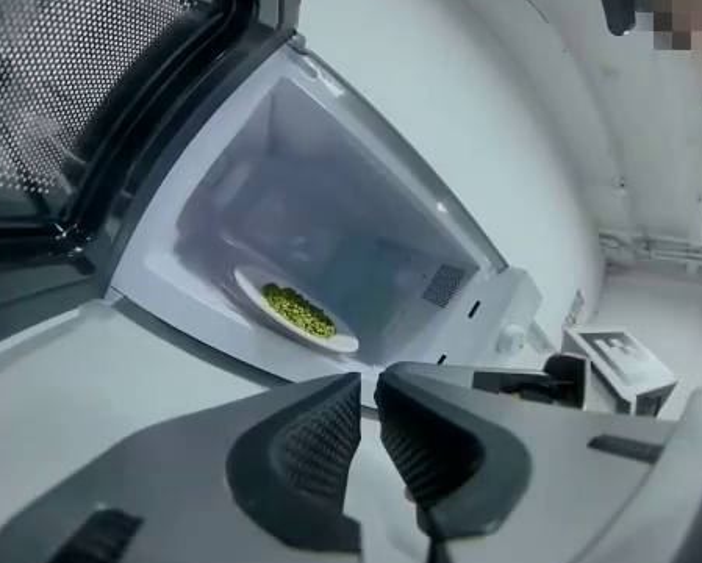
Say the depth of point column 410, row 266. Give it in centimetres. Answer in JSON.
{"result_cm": 36.2}

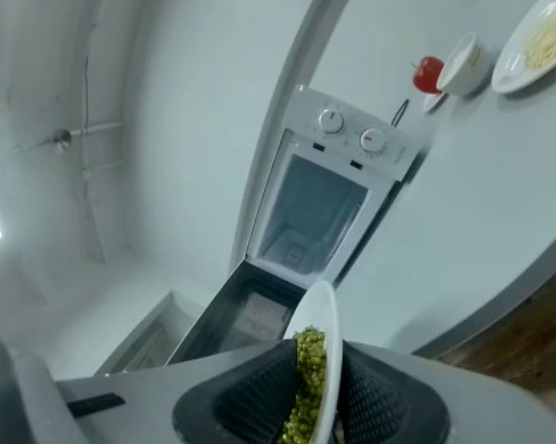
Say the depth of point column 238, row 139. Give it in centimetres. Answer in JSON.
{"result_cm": 146.5}

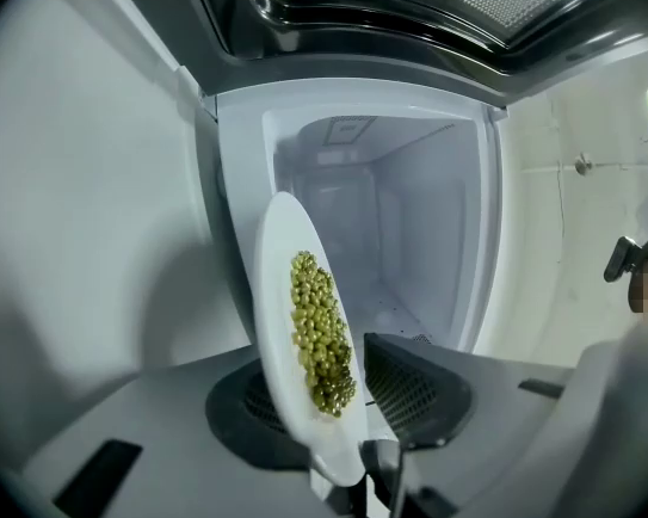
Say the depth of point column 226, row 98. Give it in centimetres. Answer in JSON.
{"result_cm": 8.7}

